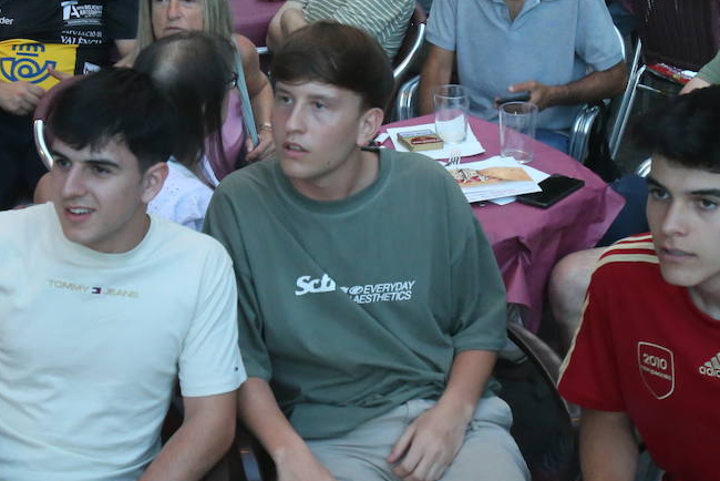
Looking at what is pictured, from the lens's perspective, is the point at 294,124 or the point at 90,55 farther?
the point at 90,55

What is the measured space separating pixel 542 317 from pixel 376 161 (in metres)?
1.41

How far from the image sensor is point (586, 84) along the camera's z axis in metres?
4.29

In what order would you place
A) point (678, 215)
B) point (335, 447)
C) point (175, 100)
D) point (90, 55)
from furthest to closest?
point (90, 55) → point (175, 100) → point (335, 447) → point (678, 215)

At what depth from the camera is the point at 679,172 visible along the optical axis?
2.20m

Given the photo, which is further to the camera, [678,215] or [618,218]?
[618,218]

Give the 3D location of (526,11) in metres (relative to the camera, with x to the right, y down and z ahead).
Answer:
(0.59, -0.82, 4.29)

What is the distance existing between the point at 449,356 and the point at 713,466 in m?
0.63

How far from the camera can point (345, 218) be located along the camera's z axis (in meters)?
2.61

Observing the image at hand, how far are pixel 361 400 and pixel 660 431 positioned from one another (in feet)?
2.14

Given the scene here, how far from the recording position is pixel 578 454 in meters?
2.52

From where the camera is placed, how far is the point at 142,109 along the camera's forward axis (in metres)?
2.40

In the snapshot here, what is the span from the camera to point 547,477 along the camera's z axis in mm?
2984

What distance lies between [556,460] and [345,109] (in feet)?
3.59

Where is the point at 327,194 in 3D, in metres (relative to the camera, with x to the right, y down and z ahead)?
(-0.07, -0.10, 2.64)

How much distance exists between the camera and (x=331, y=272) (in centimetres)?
261

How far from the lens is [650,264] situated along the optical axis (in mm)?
2297

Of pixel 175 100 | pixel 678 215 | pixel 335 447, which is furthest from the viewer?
pixel 175 100

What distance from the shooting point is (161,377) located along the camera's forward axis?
2422 millimetres

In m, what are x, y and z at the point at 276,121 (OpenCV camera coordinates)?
(-0.18, -0.26, 2.58)

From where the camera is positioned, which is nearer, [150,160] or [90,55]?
[150,160]

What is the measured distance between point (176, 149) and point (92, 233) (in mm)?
464

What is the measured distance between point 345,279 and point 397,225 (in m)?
0.16
